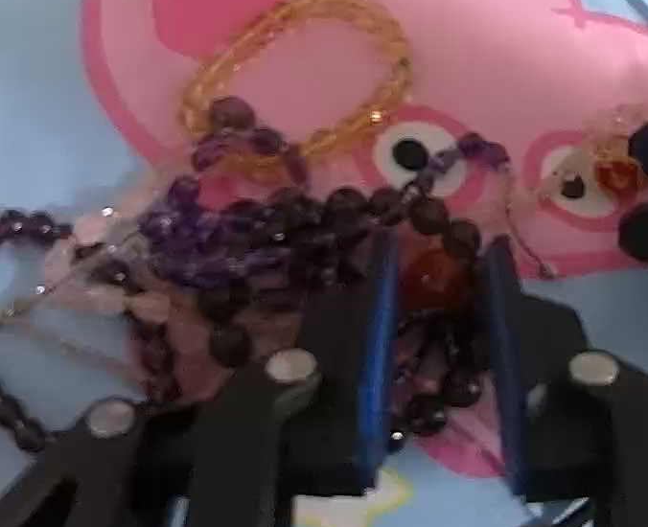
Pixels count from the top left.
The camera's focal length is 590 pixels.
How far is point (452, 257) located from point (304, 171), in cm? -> 4.1 cm
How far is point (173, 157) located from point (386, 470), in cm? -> 8.6 cm
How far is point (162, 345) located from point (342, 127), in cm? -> 7.1 cm
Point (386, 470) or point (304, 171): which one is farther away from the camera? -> point (304, 171)
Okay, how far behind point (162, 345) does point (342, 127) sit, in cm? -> 3.0 cm
